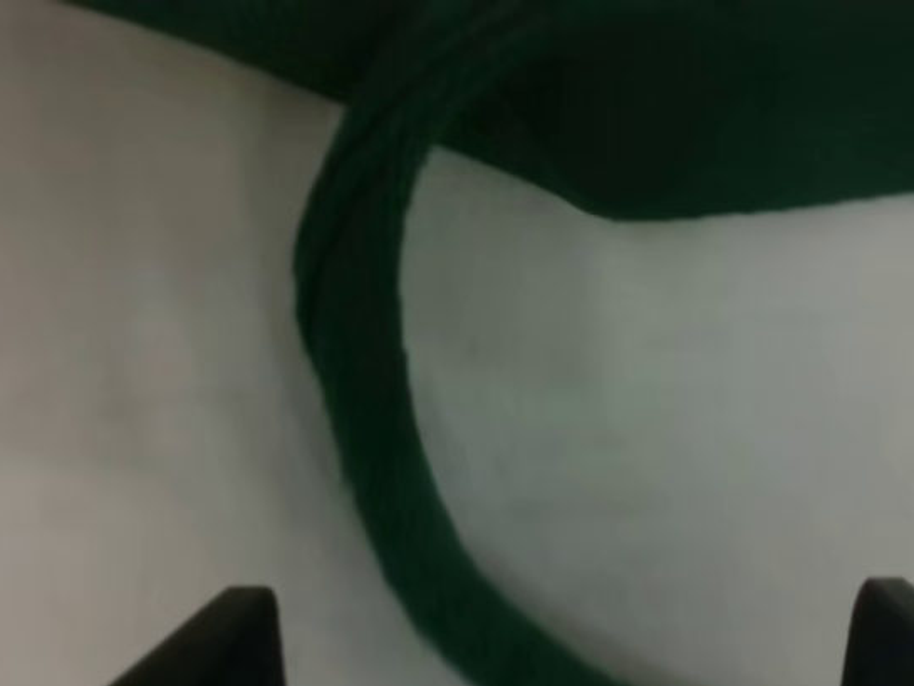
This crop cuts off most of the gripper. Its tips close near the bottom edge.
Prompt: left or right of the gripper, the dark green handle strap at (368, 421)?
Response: Left

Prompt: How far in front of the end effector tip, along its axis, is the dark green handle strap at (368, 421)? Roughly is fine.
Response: About 4 inches

